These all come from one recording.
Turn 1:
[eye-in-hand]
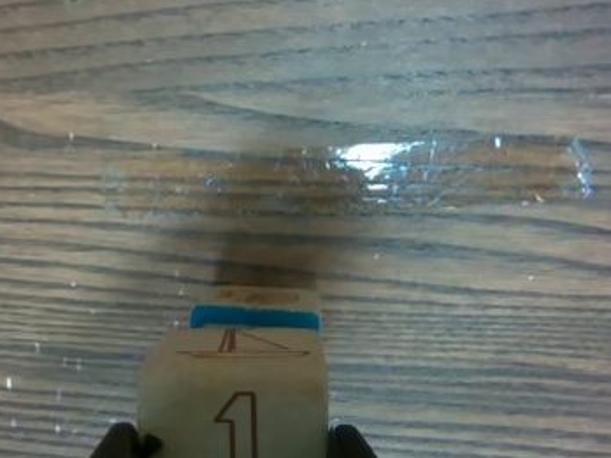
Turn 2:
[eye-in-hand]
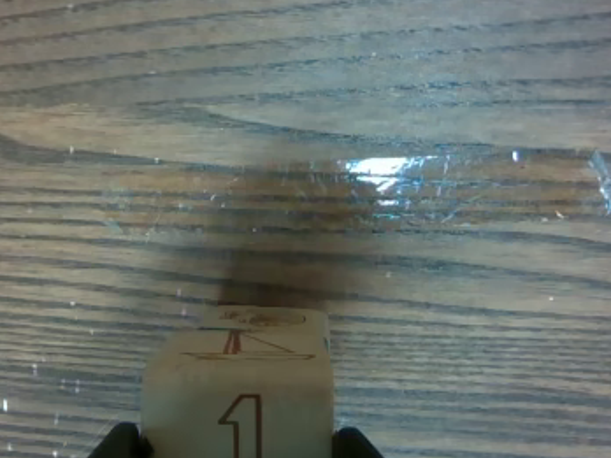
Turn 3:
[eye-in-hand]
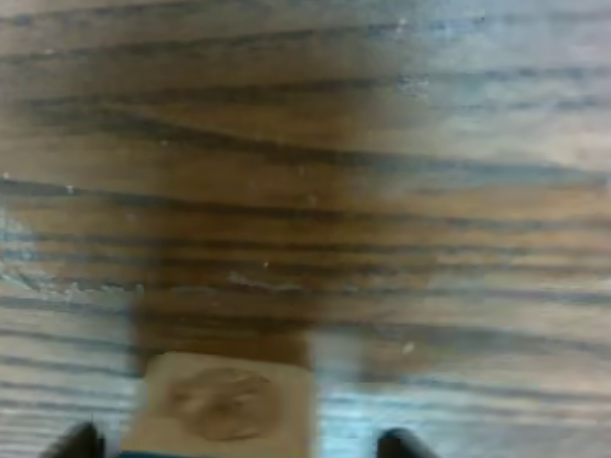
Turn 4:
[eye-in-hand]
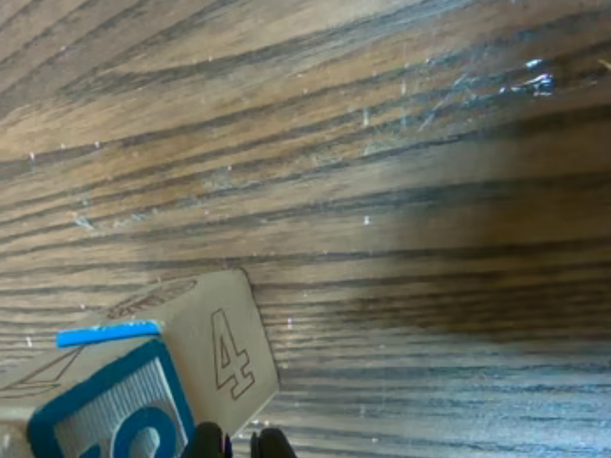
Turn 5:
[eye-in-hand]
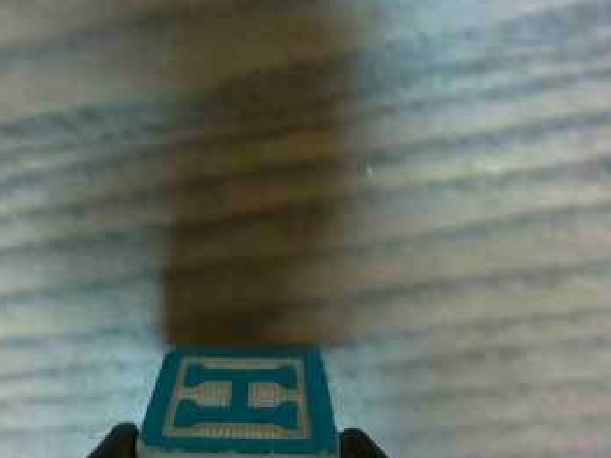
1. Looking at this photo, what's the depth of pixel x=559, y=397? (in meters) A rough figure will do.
I'd estimate 0.12 metres.
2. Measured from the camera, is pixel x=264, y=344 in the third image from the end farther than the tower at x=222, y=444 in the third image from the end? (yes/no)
yes
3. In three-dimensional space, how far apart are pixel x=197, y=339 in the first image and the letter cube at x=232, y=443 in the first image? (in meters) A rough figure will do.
About 0.02 metres.
